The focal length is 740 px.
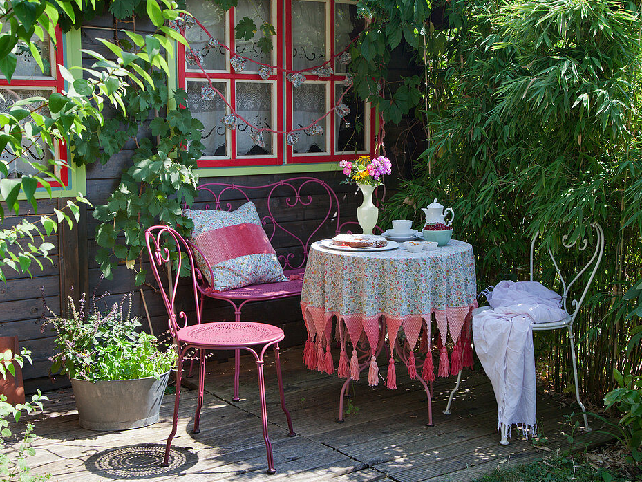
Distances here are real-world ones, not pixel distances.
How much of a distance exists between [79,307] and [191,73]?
152cm

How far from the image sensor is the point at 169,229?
3451 mm

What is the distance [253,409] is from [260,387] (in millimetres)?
762

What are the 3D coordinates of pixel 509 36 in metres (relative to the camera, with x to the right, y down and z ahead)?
(0.98, -1.06, 3.83)

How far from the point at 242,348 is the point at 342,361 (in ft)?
2.41

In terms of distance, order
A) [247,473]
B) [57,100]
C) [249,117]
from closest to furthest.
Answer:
[57,100]
[247,473]
[249,117]

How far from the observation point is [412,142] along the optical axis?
5.29 metres

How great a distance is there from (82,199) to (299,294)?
2569 millimetres

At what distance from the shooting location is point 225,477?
306 cm

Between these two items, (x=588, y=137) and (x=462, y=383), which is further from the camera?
(x=462, y=383)

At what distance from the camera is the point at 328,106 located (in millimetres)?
4984

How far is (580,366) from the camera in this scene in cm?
391

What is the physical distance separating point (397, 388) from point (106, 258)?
1.81 meters

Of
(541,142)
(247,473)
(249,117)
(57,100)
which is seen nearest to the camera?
(57,100)

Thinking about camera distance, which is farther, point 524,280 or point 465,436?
point 524,280

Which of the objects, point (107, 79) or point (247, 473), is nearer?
point (107, 79)

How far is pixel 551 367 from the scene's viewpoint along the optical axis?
4114 millimetres

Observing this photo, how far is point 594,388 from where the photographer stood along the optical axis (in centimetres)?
385

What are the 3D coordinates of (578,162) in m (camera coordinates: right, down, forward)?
(1.28, -0.39, 3.67)

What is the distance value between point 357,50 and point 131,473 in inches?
118

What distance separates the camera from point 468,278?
3671 millimetres

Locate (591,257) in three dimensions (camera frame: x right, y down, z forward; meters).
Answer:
(1.34, 0.08, 3.66)

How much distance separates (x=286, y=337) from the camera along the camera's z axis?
4.96m
